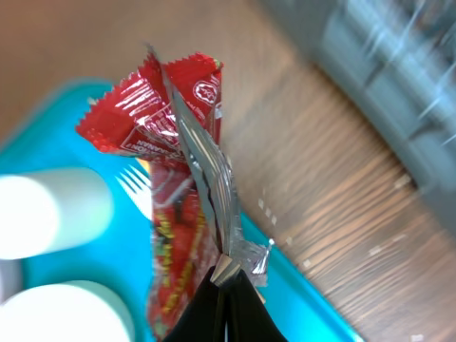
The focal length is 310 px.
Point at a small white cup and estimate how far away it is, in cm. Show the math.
Location: (37, 213)
Opposite edges: (33, 173), (42, 253)
Span in pixels = √((42 - 33)² + (253 - 173)²) = 81 px
Physical span ≈ 5.5 cm
Depth = focal length × physical span / span in pixels = 310 × 5.5 / 81 = 21.0 cm
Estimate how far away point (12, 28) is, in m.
0.30
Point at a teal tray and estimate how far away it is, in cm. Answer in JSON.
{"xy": [110, 261], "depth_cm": 28.9}
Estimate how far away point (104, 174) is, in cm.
28.9
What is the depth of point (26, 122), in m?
0.30
